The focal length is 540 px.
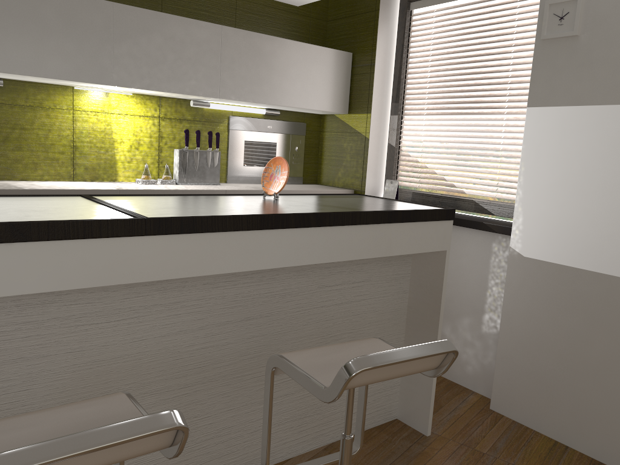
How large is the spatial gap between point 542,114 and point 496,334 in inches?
48.7

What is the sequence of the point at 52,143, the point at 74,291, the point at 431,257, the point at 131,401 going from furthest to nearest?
1. the point at 52,143
2. the point at 431,257
3. the point at 74,291
4. the point at 131,401

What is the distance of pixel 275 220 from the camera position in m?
1.88

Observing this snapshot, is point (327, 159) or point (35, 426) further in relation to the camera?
point (327, 159)

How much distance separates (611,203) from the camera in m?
2.43

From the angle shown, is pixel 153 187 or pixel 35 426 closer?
pixel 35 426

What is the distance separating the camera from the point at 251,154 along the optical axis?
152 inches

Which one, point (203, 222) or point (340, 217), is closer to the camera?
point (203, 222)

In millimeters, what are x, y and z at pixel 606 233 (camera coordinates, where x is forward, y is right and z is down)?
(2455, 1358, 4)

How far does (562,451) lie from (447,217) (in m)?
1.28

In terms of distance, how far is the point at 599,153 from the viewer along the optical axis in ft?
8.08

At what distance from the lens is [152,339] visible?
1.89m

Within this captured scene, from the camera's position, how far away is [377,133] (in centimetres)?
384

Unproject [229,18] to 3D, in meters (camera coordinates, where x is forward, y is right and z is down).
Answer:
(3.60, -0.54, -1.44)

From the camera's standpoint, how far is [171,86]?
3.09 m

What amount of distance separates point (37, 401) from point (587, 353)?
2338 millimetres

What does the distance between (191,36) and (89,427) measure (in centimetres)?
251

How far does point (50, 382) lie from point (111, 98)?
202 centimetres

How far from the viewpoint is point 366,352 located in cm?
170

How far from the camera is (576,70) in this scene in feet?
8.30

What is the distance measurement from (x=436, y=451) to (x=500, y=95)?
6.64 ft

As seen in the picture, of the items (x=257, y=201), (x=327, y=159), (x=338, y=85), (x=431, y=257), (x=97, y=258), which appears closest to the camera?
(x=97, y=258)

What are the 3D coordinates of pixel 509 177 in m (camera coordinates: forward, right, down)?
(3.18, 1.18, -0.32)
